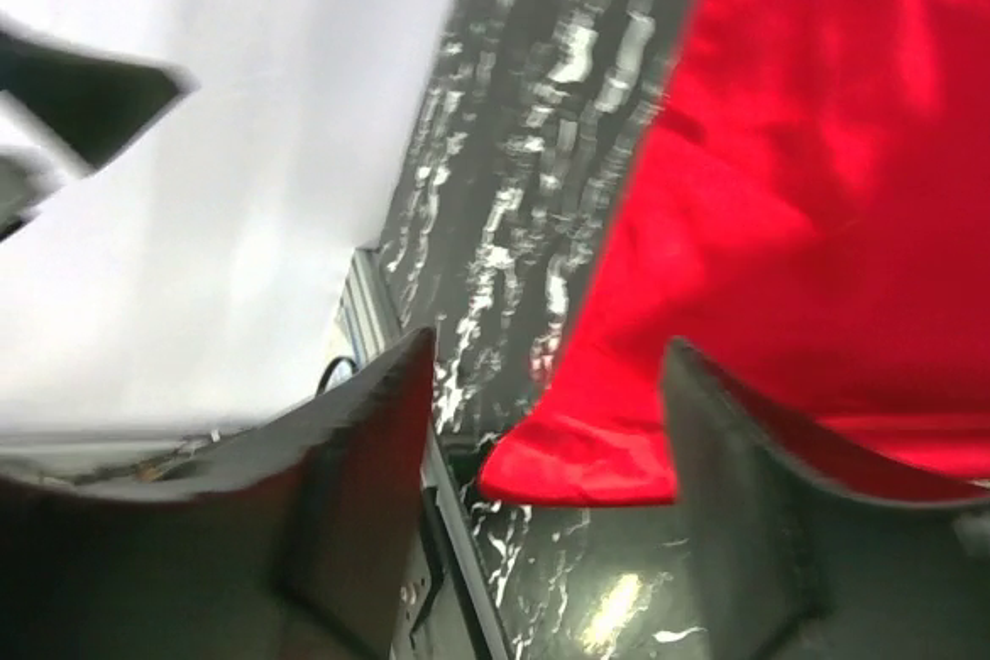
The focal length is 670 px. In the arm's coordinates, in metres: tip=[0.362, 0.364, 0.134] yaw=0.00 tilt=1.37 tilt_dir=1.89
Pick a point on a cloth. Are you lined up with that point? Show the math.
Cloth: pixel (852, 212)
Spot straight below the gripper: (858, 382)
Error right in the picture ≈ 0.009 m
Error up in the picture ≈ 0.055 m
Picture right, in the arm's axes = (cos(yaw), sin(yaw)) = (cos(0.00), sin(0.00)) = (1.000, 0.000)
Picture up, in the arm's axes = (-sin(yaw), cos(yaw)) = (0.000, 1.000)
Move = error right * picture right + error up * picture up = 0.009 * (1.000, 0.000) + 0.055 * (0.000, 1.000) = (0.009, 0.055) m
New position = tip + move = (0.362, 0.364) + (0.009, 0.055) = (0.371, 0.419) m
Length of the move = sqrt(0.009^2 + 0.055^2) = 0.056 m
Lined up (within 0.02 m)? 0.056 >= 0.02, so no
